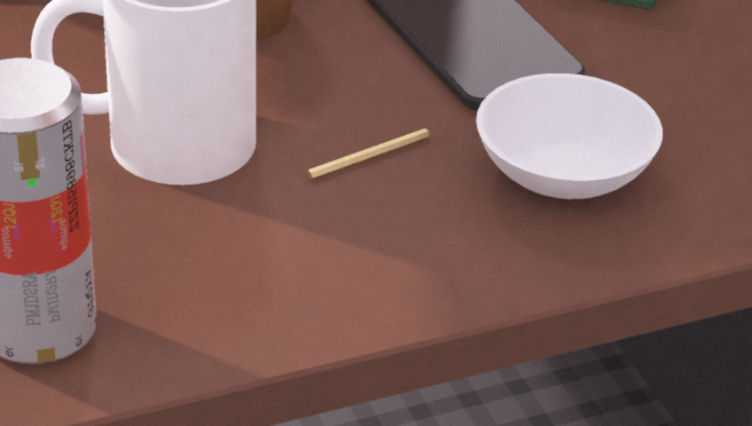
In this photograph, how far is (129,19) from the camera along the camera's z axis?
938mm

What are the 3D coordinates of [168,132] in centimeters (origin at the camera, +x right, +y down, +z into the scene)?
(-10.2, -4.0, 97.1)

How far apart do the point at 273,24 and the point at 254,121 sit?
4.30 inches

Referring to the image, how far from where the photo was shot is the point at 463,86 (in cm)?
105.5

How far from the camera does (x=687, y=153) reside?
1.028 meters

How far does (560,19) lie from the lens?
1.128 meters

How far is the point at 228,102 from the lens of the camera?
97.1 cm

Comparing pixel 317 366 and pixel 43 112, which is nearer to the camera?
pixel 43 112

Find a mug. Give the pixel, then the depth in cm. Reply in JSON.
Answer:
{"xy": [172, 83], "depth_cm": 95.3}

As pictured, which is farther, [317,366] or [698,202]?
[698,202]

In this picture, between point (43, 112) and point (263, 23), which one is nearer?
point (43, 112)

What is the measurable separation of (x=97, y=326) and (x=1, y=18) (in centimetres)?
27.4

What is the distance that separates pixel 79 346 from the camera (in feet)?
2.893

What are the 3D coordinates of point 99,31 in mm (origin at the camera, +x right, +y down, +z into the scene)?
(-155, -102, 1100)

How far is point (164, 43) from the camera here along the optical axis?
93.9cm

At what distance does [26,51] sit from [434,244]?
27.3 centimetres

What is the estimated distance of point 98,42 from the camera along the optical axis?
109.2 centimetres

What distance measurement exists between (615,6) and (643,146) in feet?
0.541
